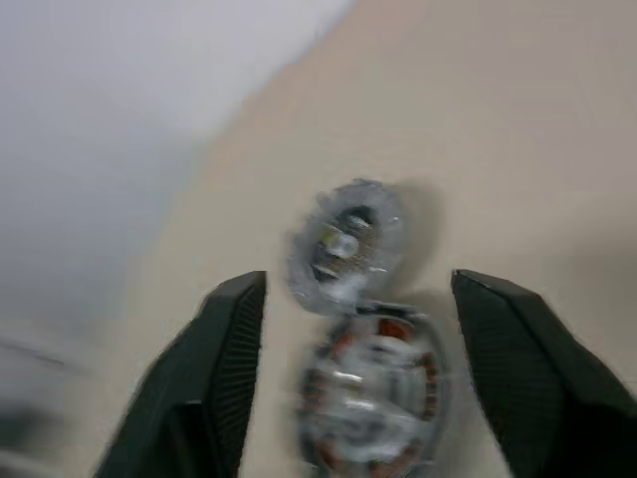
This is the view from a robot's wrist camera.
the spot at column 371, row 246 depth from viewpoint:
23.7 centimetres
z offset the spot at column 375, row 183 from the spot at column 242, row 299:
17.1 centimetres
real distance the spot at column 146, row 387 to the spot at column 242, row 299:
2.4 centimetres
